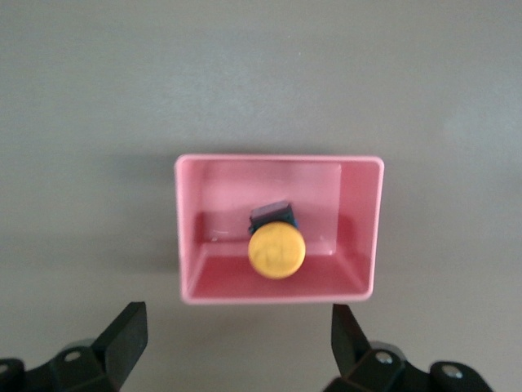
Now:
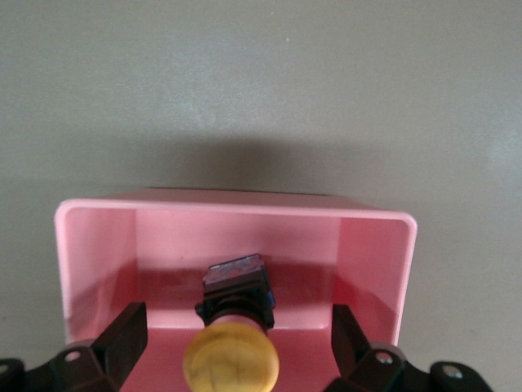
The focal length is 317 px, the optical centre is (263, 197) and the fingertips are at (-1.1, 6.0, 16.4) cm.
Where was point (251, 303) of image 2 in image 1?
[285, 221]
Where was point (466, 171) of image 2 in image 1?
[427, 137]
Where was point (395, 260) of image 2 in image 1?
[371, 193]
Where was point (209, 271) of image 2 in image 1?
[253, 211]
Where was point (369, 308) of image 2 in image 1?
[359, 229]
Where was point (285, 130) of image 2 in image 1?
[300, 114]
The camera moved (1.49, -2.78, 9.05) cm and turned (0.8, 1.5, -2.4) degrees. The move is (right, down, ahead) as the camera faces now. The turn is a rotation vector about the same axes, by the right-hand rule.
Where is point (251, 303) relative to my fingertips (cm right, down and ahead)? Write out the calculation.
Match in image 1: (285, 221)
Lens distortion: small
With the camera's turn undone = (285, 221) rotated by (-0.8, -1.5, 2.4) degrees = (276, 226)
Shift in y = 226 - 303 = -77 px
Pixels from centre = 226 - 197 = 29 px
Depth = (focal length * move down - pixels from centre * move ahead) / shift = (317 * (-2.78) - 29 * 9.05) / (-77) = (-881.26 - 262.45) / (-77) = -1143.71 / (-77) = 14.9 cm
Right of the camera = (x - centre x) * depth / focal length = (251 - 263) * 14.9 / 317 = -0.6 cm
Down from the camera = (y - centre y) * depth / focal length = (303 - 197) * 14.9 / 317 = 5.0 cm
Offset = (right, down, depth) - fingertips = (-0.6, 5.0, 14.9) - (-1.1, 6.0, 16.4) = (0.5, -1.0, -1.5) cm
Between the fingers? maybe
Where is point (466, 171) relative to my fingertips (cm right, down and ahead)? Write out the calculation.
Match in image 1: (427, 137)
Lens distortion: small
With the camera's turn undone = (427, 137) rotated by (-0.8, -1.5, 2.4) degrees = (418, 149)
Shift in x = 418 - 466 = -48 px
Pixels from centre = 418 - 263 = 155 px
Depth = (focal length * move right - pixels from centre * move ahead) / shift = (317 * 1.49 - 155 * 9.05) / (-48) = (472.33 - 1402.75) / (-48) = -930.42 / (-48) = 19.4 cm
Right of the camera = (x - centre x) * depth / focal length = (466 - 263) * 19.4 / 317 = 12.4 cm
Down from the camera = (y - centre y) * depth / focal length = (171 - 197) * 19.4 / 317 = -1.6 cm
Offset = (right, down, depth) - fingertips = (12.4, -1.6, 19.4) - (-1.1, 6.0, 16.4) = (13.5, -7.6, 3.0) cm
Between the fingers? no
